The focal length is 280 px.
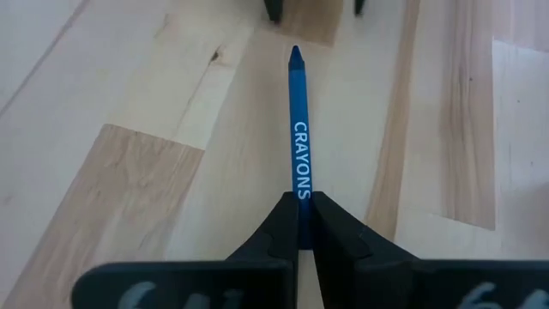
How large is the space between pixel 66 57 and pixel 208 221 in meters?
0.106

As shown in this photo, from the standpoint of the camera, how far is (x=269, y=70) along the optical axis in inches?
5.46

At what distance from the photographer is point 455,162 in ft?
0.422

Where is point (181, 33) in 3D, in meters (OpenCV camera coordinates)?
(-0.050, -0.064, 0.143)

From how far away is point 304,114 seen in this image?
116mm

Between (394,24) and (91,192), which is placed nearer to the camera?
(91,192)

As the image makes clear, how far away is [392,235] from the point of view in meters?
0.115

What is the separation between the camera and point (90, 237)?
0.347 feet

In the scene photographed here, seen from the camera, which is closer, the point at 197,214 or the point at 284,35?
the point at 197,214

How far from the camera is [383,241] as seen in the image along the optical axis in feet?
0.219

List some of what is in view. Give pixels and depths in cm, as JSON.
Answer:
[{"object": "blue crayon", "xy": [298, 141], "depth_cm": 11.2}]

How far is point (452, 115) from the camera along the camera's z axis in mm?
138

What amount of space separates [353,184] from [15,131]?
147 millimetres

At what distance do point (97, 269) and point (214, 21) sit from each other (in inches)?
5.60

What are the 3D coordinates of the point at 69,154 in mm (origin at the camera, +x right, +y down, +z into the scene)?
(-88, -1, 116)

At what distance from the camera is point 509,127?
13.8cm

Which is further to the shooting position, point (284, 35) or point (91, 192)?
point (284, 35)

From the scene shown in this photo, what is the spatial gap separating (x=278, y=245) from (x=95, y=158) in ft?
0.312
